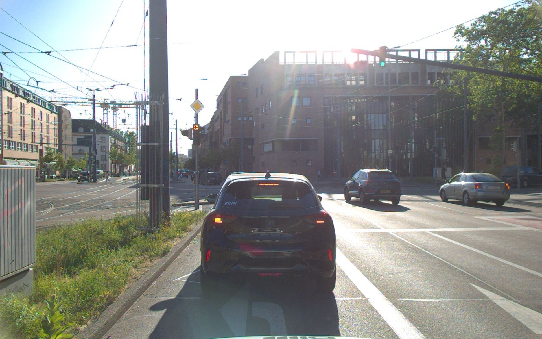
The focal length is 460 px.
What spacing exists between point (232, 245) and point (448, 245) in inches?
233

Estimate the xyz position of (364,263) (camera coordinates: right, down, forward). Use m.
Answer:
(1.46, 1.51, 7.49)

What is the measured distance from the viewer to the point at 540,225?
12962mm

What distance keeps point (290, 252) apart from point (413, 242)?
554 centimetres

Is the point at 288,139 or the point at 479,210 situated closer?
the point at 479,210

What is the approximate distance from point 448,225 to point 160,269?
29.5 feet

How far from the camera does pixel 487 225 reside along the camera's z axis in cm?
1272

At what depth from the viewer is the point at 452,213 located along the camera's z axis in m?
16.2

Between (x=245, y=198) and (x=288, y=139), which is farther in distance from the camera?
(x=288, y=139)

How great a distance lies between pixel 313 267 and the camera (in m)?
5.26

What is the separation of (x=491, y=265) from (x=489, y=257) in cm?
77

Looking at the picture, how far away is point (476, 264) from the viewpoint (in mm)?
7546

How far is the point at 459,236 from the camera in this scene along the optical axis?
10.6 meters

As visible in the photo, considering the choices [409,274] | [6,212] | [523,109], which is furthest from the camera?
[523,109]

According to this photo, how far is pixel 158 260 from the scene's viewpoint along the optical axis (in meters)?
7.30

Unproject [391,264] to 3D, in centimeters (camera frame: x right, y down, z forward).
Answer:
(191, 154, 753)

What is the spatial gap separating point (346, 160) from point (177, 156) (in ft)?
93.0

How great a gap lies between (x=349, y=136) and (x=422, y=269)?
220ft

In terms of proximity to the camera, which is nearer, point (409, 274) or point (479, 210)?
point (409, 274)

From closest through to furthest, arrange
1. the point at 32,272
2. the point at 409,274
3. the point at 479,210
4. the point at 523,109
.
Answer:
1. the point at 32,272
2. the point at 409,274
3. the point at 479,210
4. the point at 523,109

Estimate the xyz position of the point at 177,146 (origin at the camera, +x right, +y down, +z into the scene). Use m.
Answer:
(-16.61, -3.30, 77.06)

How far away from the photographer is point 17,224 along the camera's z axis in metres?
4.68

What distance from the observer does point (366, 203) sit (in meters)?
20.5
